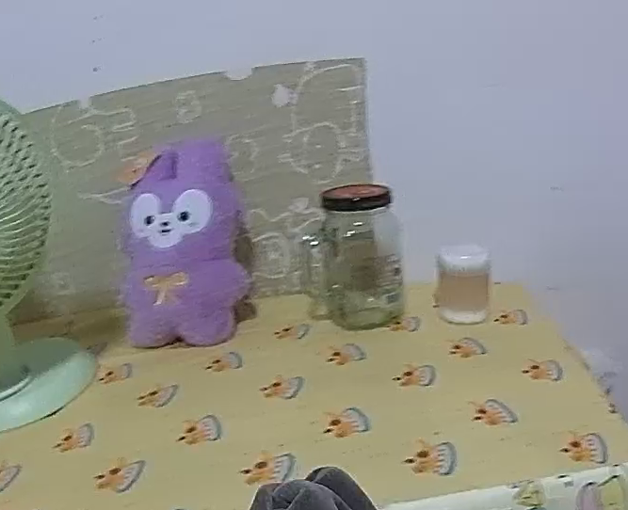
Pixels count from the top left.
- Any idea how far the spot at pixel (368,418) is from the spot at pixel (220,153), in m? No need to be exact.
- 0.34 metres
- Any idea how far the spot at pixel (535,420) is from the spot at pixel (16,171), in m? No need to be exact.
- 0.46 metres
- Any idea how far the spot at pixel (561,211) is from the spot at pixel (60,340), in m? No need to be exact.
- 0.62 metres
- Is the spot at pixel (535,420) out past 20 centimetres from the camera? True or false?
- true
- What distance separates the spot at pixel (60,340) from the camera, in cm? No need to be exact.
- 61 centimetres
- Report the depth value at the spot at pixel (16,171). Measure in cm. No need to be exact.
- 43 centimetres
